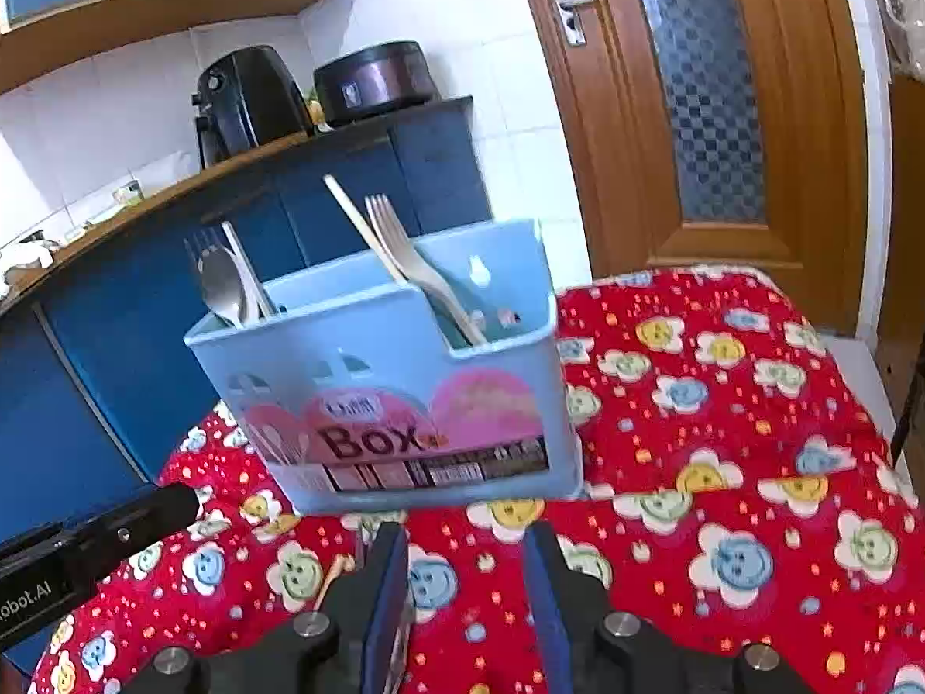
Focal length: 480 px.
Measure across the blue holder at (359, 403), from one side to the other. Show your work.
Actual size ≈ 14.3 cm
Edge pixels: (358, 253), (401, 509)
Apparent size = √((401 − 358)² + (509 − 253)²) = 260 px
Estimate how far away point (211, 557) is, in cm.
26.1
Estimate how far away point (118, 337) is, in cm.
53.8
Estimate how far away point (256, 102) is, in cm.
80.9
